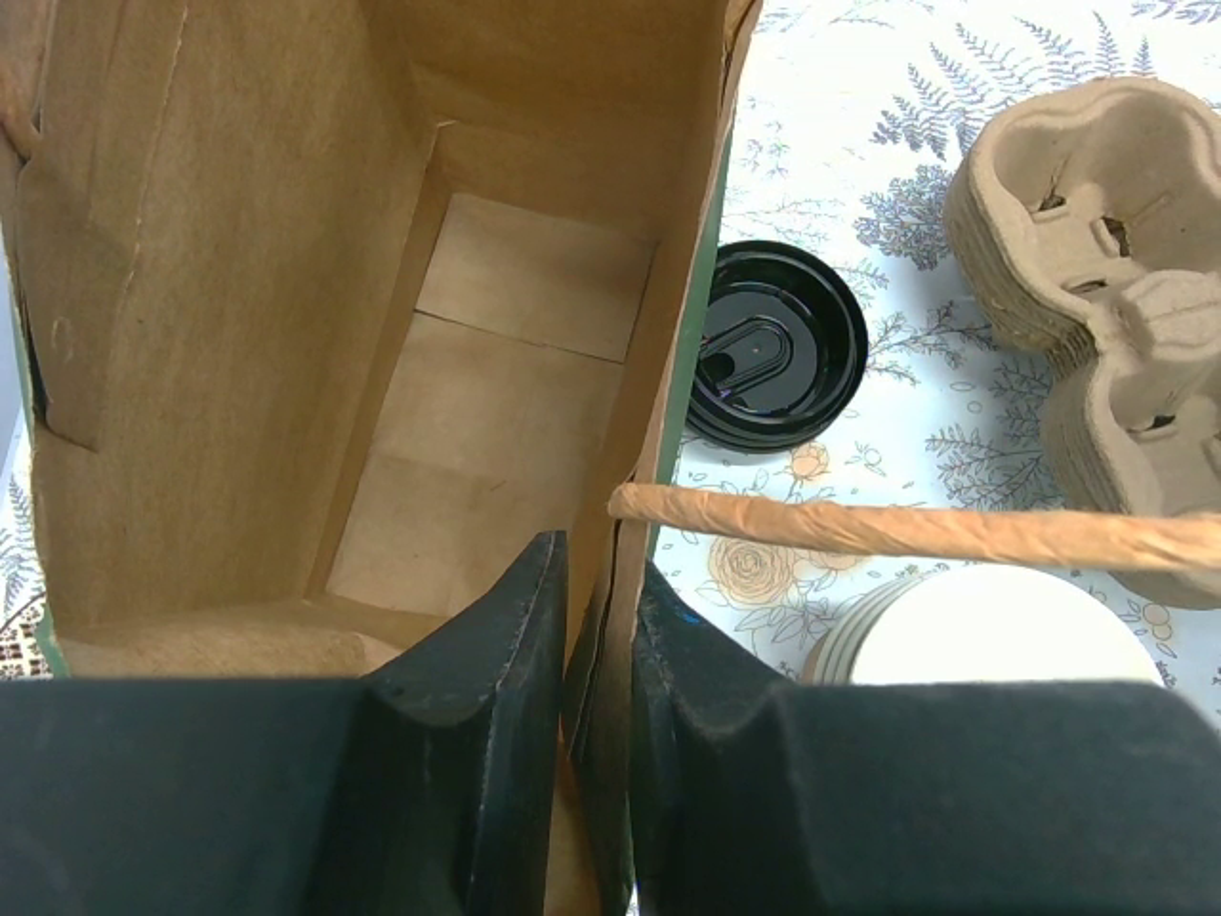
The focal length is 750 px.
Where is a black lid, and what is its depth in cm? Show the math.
Pixel: (786, 338)
Opposite edges: (764, 451), (802, 250)
Size in pixels = sqrt((802 - 764)^2 + (451 - 250)^2) = 205 px
Actual size: about 9.2 cm
Distance from the camera = focal length * actual size / size in pixels = 750 * 9.2 / 205 = 33.7 cm
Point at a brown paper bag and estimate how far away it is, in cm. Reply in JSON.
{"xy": [350, 256], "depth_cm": 24.8}
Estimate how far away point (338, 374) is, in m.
0.264
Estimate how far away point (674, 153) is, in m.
0.253
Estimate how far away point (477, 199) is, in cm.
32.4
